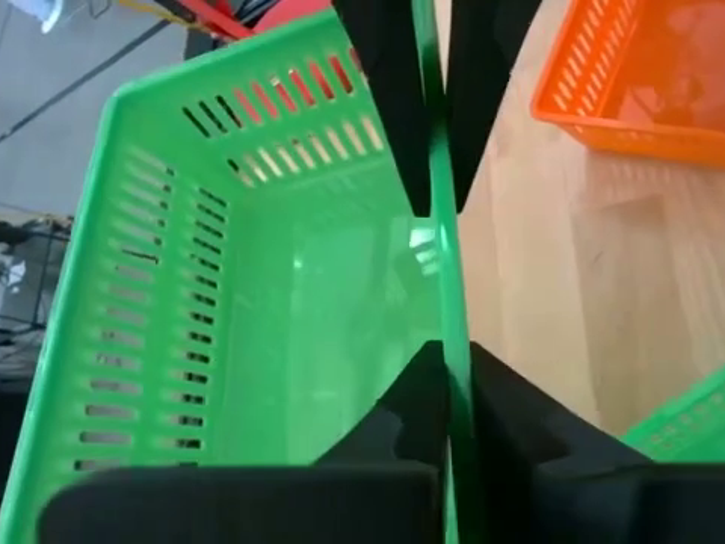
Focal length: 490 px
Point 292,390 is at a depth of 0.177 metres.
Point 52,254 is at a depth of 2.353 metres.
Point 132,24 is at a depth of 2.778 metres.
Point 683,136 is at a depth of 0.203 metres.
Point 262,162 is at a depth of 0.206 metres.
